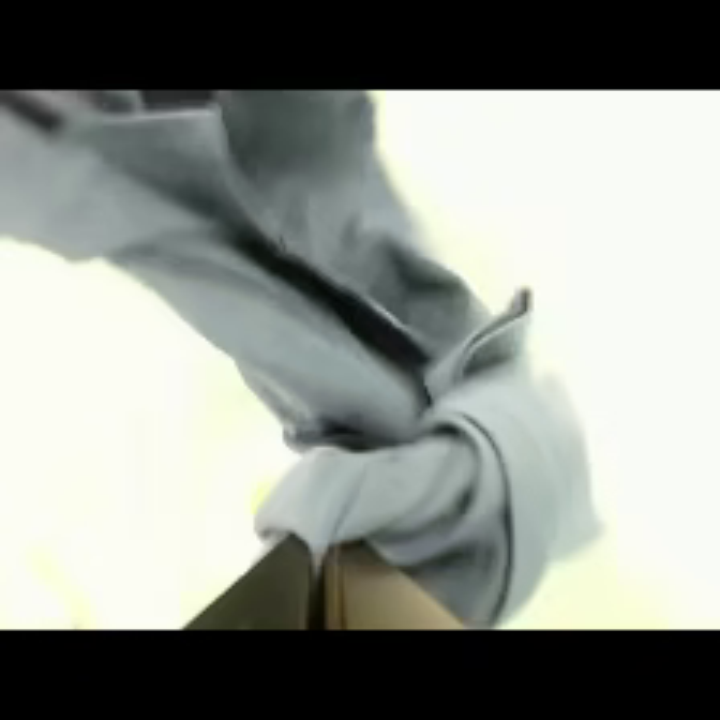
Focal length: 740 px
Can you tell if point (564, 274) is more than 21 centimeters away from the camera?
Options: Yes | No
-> Yes
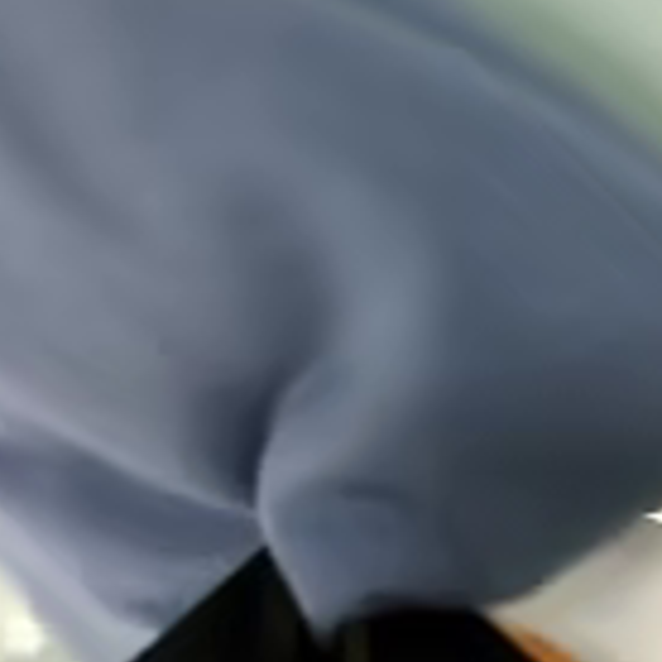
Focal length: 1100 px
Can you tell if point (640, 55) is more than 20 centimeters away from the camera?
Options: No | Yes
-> No
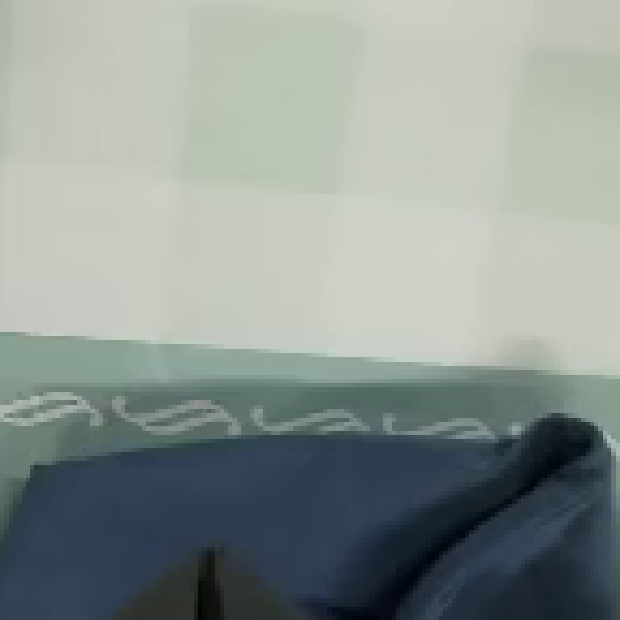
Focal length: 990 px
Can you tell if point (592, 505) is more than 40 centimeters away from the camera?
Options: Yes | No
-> No
